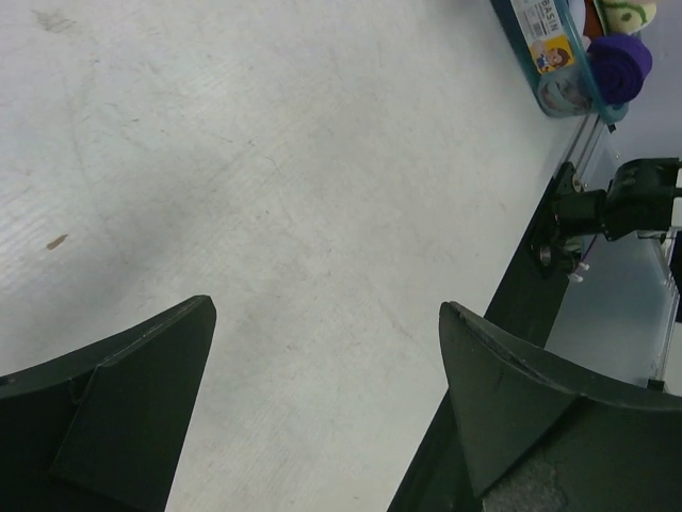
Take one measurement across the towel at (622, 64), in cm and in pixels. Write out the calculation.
True size ≈ 8.7 cm
Edge pixels: (613, 34), (632, 98)
Size in the image = √((632 − 613)² + (98 − 34)²) = 67 px
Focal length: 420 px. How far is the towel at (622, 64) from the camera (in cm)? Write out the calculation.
Distance = focal length × true size / size in the image = 420 × 8.7 / 67 = 54.5 cm
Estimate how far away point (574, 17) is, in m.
0.561
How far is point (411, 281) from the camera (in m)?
0.418
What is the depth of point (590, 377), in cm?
8.2
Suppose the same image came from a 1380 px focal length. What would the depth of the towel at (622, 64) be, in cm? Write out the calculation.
Distance = focal length × true size / size in the image = 1380 × 8.7 / 67 = 179.2 cm
